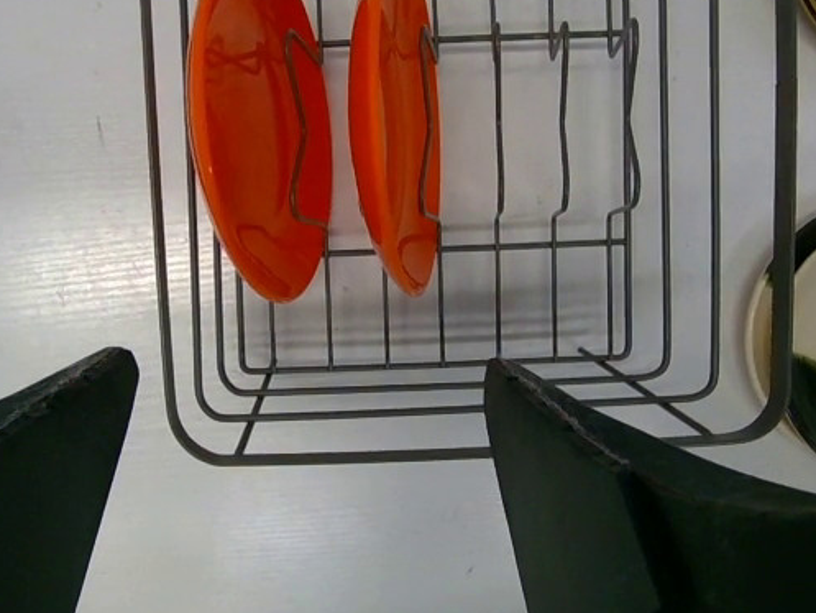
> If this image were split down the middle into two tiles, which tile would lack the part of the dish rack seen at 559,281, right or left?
left
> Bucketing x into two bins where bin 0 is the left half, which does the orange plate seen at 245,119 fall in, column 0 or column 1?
column 0
